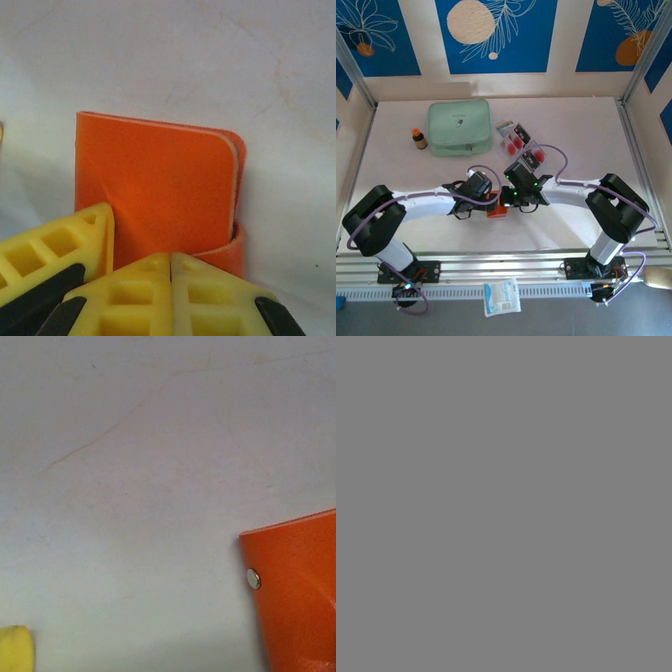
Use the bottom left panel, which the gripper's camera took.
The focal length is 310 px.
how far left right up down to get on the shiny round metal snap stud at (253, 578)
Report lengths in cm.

right: 2.0 centimeters, up: 1.6 centimeters

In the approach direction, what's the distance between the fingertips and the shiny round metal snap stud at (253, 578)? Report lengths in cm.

1.0 centimeters

